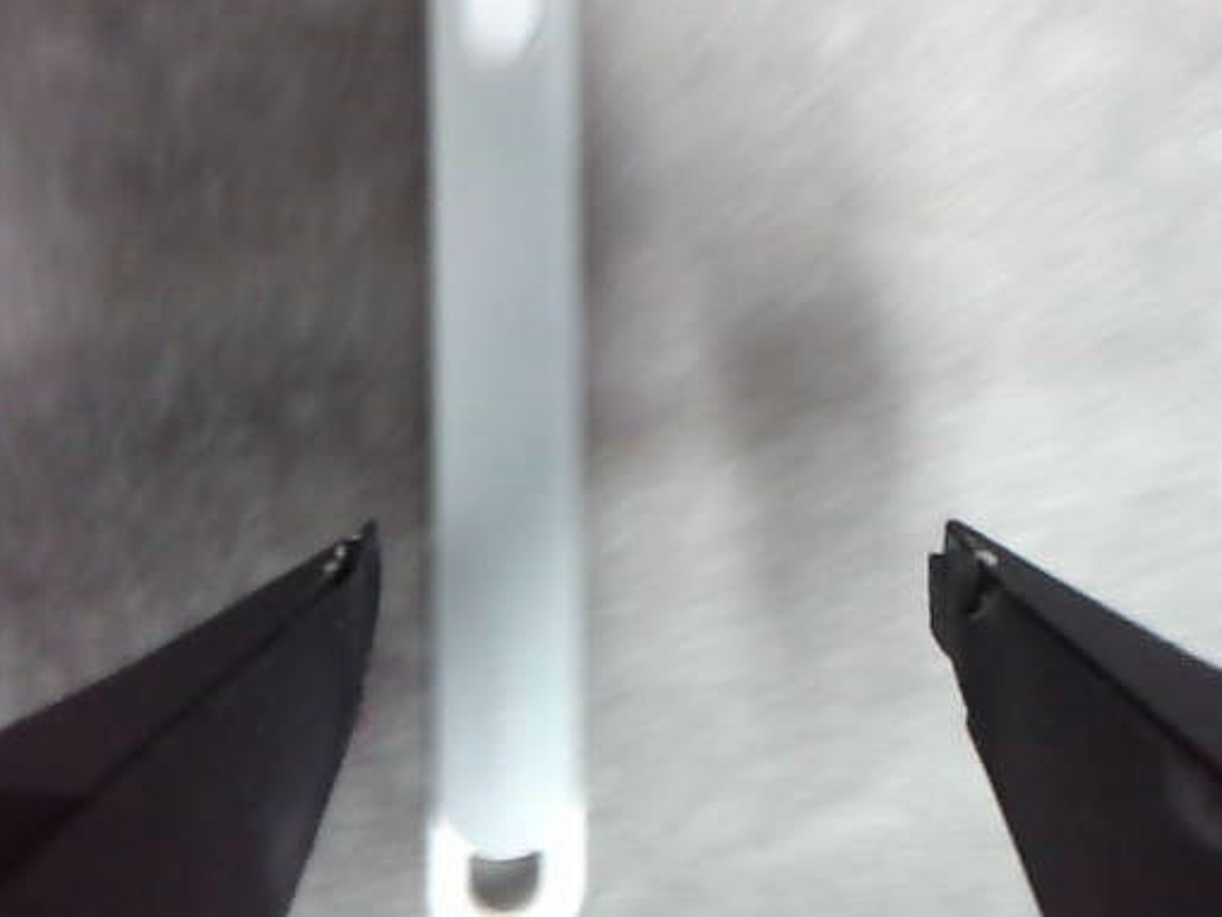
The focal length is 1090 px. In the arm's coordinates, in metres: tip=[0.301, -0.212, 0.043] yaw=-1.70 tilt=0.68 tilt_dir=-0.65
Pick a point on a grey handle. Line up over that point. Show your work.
Grey handle: pixel (502, 344)
Spot straight below the gripper: (585, 567)
Gap right in the image ≈ -0.013 m
Gap up in the image ≈ 0.033 m
Image right, in the arm's axes = (cos(yaw), sin(yaw)) = (cos(-1.70), sin(-1.70)) = (-0.129, -0.992)
Image up, in the arm's axes = (-sin(yaw), cos(yaw)) = (0.992, -0.129)
Move = gap right × image right + gap up × image up = -0.013 × (-0.129, -0.992) + 0.033 × (0.992, -0.129) = (0.034, 0.009) m
Target = tip + move = (0.301, -0.212) + (0.034, 0.009) = (0.335, -0.203) m
Distance to move = √(0.034² + 0.009²) = 0.035 m
Lined up before moving (within 0.02 m)? 0.035 ≥ 0.02, so no
